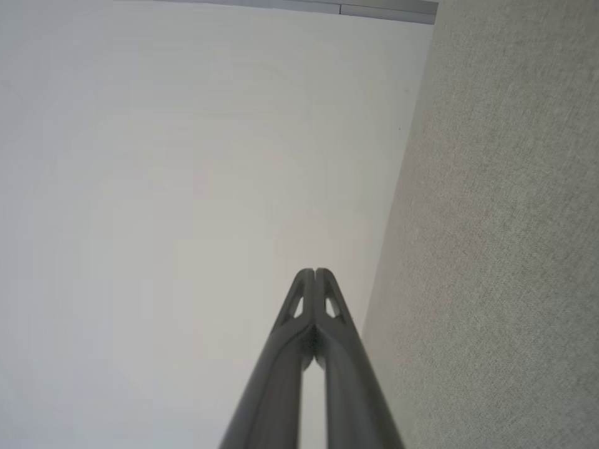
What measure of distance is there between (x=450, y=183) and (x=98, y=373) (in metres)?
0.791

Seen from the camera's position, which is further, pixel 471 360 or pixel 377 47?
pixel 377 47

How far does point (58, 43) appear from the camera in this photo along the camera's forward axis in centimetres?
47.1

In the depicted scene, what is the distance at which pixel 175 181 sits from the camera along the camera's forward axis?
54.9cm

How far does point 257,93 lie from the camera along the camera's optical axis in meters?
0.519

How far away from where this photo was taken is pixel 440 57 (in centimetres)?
29.1

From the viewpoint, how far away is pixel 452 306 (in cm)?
23.4

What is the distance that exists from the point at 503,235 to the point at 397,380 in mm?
230

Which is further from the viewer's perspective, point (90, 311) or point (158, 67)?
point (90, 311)

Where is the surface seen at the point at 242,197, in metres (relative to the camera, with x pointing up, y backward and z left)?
(0.049, -0.568, 0.103)

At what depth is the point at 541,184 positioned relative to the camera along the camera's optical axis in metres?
0.158

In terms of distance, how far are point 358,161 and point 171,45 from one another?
356 millimetres

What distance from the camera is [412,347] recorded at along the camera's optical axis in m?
0.301

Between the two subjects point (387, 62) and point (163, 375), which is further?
point (163, 375)

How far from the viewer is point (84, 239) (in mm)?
570

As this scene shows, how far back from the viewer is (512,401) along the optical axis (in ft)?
0.558

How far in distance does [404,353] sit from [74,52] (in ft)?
2.060

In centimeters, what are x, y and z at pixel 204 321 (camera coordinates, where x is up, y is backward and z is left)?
(-20.2, -65.1, 19.7)

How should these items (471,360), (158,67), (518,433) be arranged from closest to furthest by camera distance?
(518,433)
(471,360)
(158,67)

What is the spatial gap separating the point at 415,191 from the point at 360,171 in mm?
253

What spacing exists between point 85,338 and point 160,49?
58.1 cm

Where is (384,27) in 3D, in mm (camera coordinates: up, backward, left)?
(322, -493, -139)

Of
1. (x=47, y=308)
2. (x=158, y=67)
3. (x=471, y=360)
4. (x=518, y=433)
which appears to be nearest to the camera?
(x=518, y=433)
